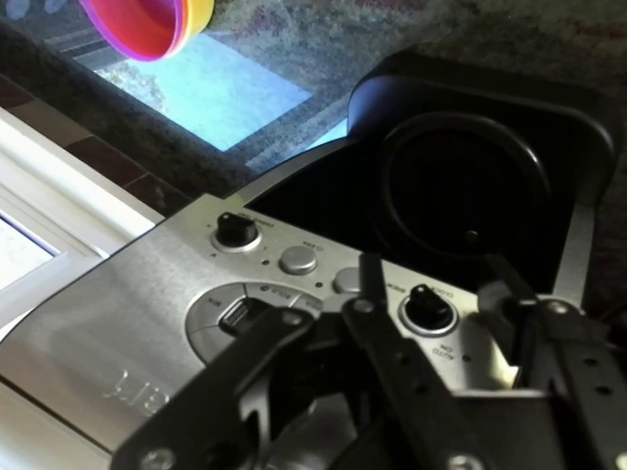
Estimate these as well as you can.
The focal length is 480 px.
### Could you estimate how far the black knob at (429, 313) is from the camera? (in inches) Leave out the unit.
6.3

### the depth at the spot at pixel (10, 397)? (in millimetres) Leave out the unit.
154

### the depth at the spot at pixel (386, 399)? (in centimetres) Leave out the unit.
8.6

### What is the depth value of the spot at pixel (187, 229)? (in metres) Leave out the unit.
0.205

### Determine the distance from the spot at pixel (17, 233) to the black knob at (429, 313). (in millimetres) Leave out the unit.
599

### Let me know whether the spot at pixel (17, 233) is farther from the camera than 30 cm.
yes

